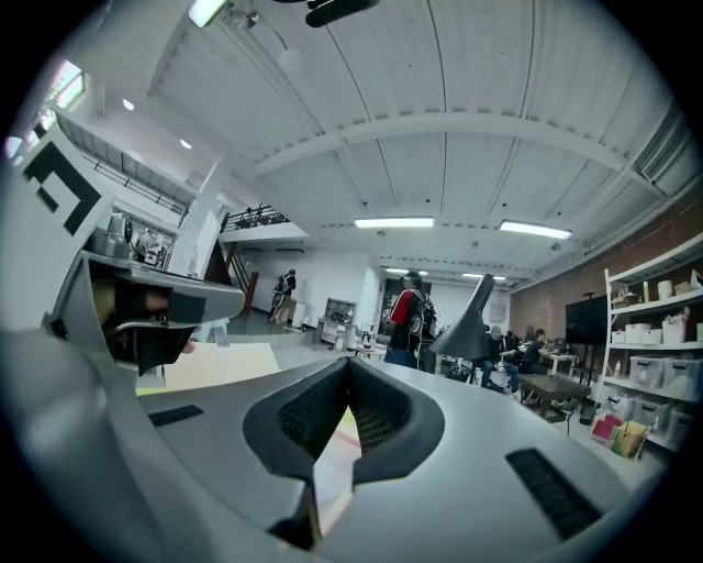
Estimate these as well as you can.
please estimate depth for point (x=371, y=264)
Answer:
About 4947 mm.
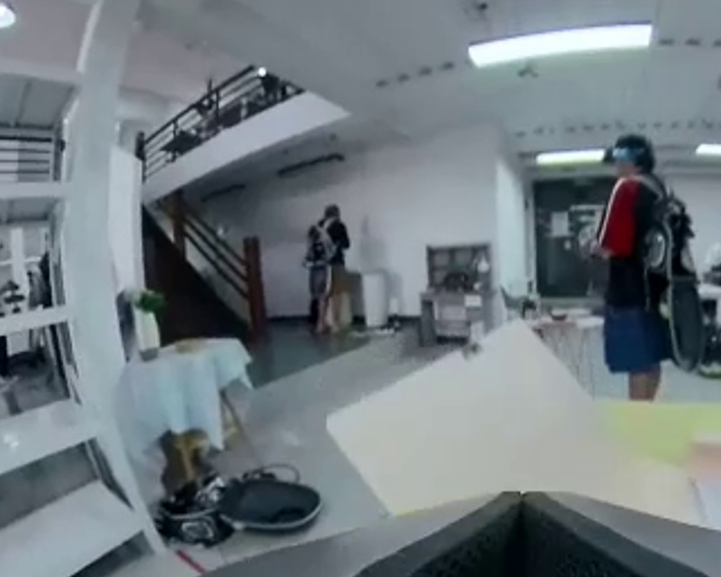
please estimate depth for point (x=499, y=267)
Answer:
About 4083 mm.
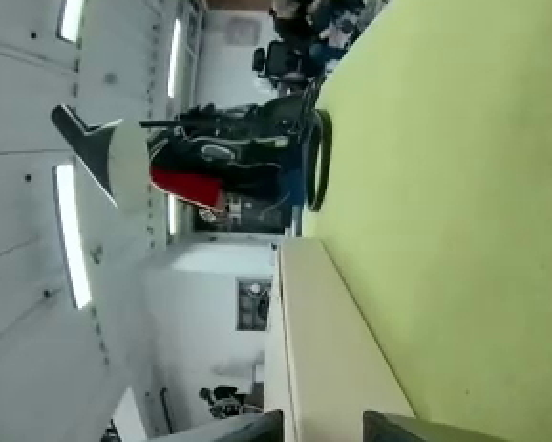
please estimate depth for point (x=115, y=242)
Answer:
About 3779 mm.
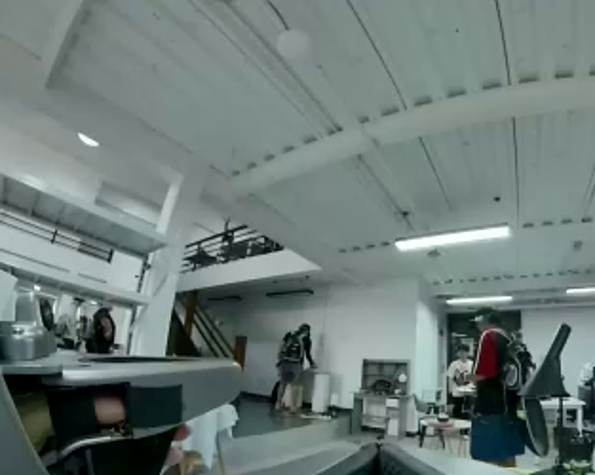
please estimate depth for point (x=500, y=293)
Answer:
About 4339 mm.
